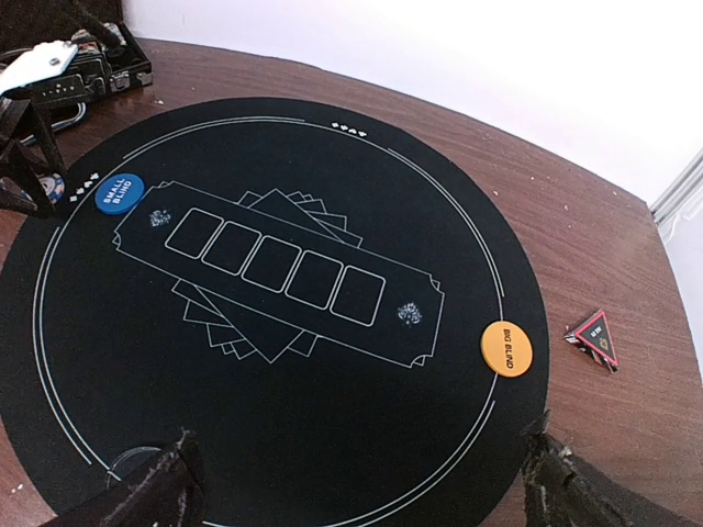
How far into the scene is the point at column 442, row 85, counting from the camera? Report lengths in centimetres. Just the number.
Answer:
48.2
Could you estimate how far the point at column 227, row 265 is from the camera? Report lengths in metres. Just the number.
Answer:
0.274
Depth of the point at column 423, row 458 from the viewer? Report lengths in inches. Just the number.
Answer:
8.6
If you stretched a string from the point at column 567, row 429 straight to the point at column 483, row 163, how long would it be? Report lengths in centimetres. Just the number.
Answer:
31.8
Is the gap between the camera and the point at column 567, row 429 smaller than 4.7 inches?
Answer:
no
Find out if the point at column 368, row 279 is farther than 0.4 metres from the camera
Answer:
no
